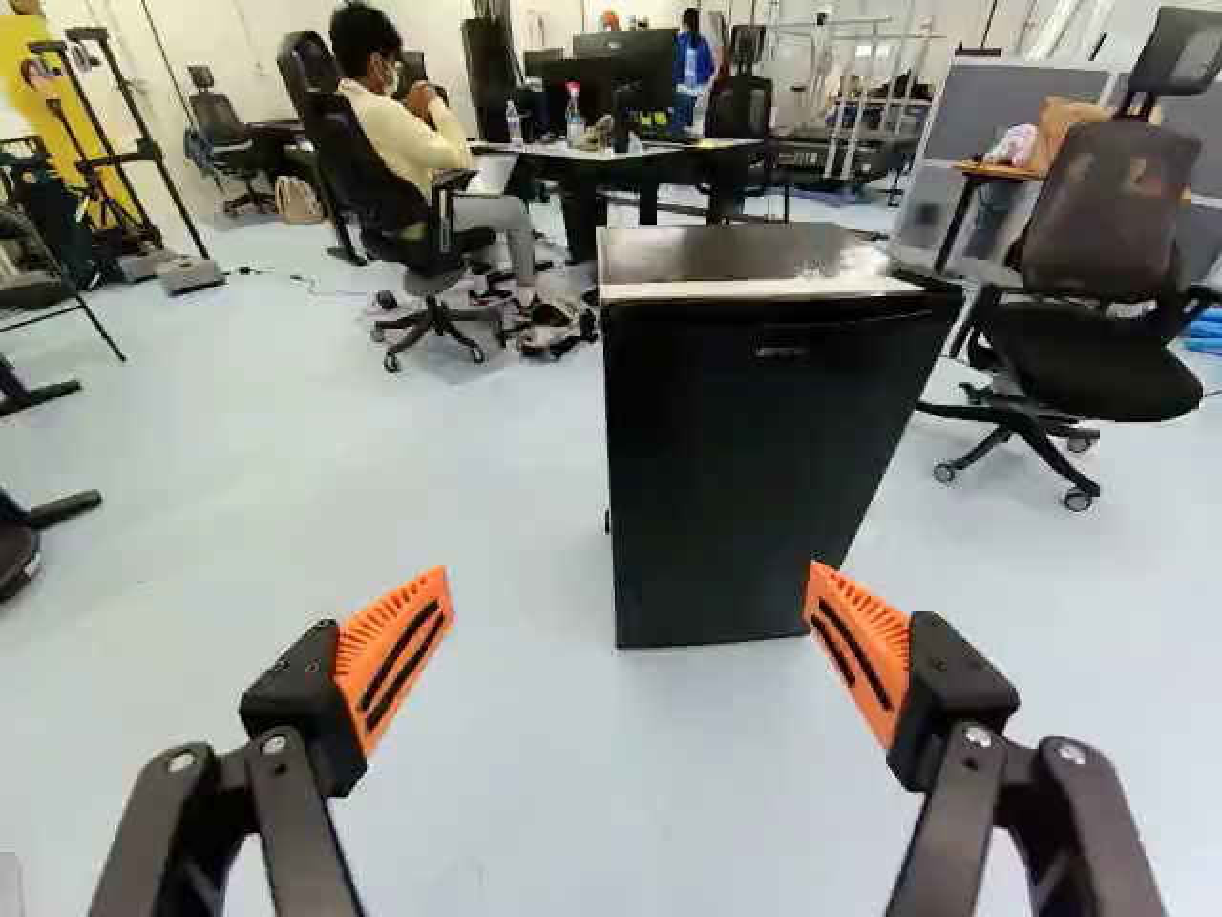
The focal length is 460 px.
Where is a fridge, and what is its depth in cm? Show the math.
Location: (764, 459)
Opposite edges: (606, 439), (904, 428)
Span in pixels = sqrt((904 - 606)^2 + (439 - 428)^2) = 298 px
Actual span ≈ 45.2 cm
Depth = focal length * actual span / span in pixels = 460 * 45.2 / 298 = 69.8 cm
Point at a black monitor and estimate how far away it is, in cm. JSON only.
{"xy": [589, 85], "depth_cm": 203.7}
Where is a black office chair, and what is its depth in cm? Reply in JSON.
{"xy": [1096, 239], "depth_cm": 125.3}
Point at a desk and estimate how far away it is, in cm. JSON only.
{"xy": [652, 157], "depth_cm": 186.2}
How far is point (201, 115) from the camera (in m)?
4.44
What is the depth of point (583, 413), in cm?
183.6
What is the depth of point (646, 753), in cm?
87.8
